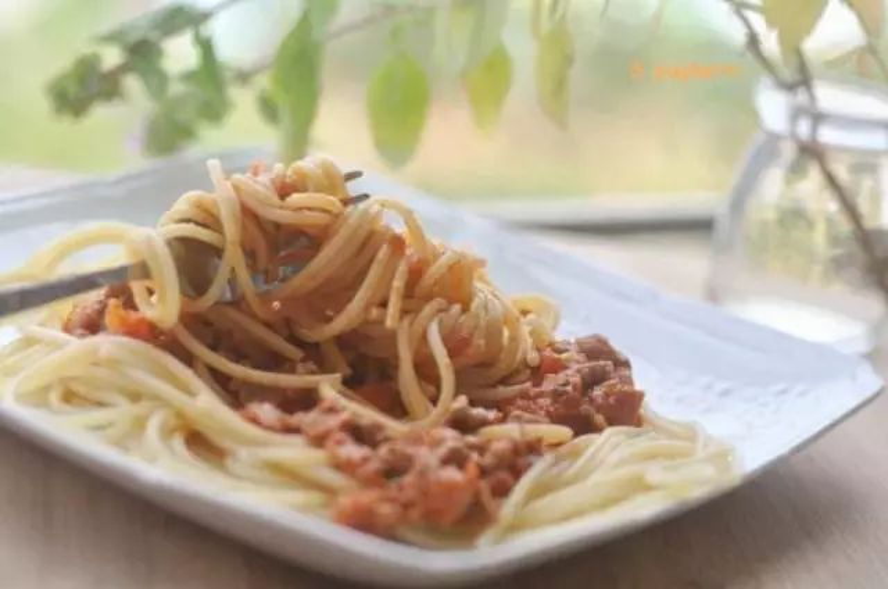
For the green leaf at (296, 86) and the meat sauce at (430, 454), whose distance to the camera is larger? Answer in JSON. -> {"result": "green leaf"}
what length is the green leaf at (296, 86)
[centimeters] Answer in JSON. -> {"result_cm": 4.9}
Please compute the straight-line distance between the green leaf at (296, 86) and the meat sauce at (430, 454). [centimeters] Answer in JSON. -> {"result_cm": 20.4}
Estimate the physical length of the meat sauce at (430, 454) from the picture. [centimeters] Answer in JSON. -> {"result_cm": 15.3}
